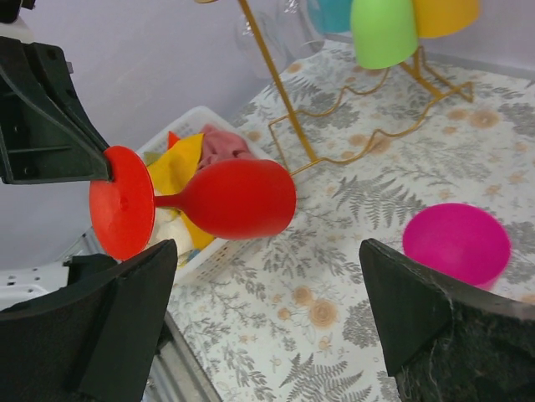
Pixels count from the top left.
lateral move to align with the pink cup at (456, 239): 19 centimeters to the right
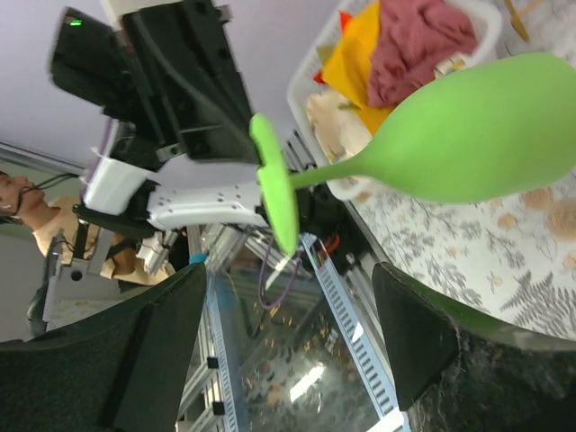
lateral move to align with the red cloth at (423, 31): 15 centimeters to the right
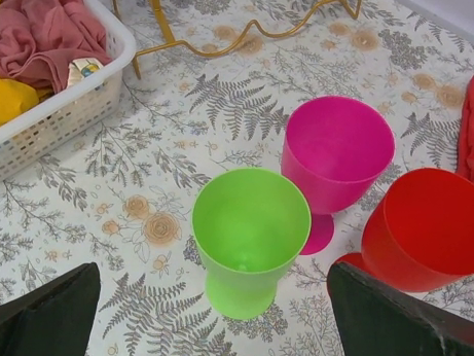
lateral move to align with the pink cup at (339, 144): 11 centimeters to the right
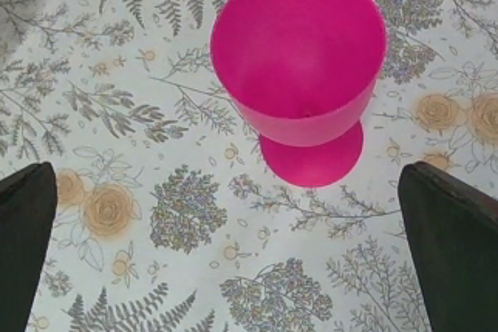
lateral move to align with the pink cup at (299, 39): 4 centimeters to the right
